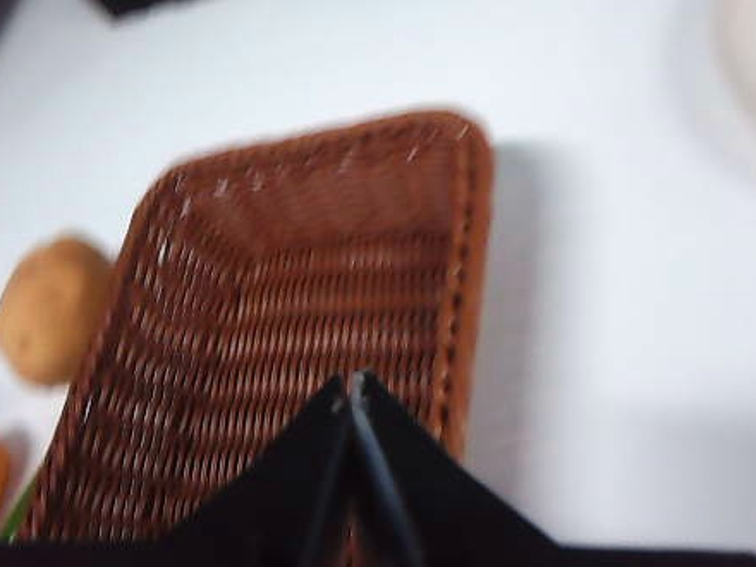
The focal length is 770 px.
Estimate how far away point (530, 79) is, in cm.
40.4
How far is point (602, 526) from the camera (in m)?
0.281
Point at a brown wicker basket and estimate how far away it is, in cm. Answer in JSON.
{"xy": [282, 265], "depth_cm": 40.9}
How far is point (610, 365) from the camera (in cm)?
30.8
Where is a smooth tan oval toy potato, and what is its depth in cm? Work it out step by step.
Location: (57, 289)
Opposite edges: (19, 375), (81, 241)
Apparent size = √((81 − 19)² + (375 − 241)²) = 148 px
Physical size ≈ 8.2 cm
Distance = focal length × physical size / apparent size = 770 × 8.2 / 148 = 42.7 cm
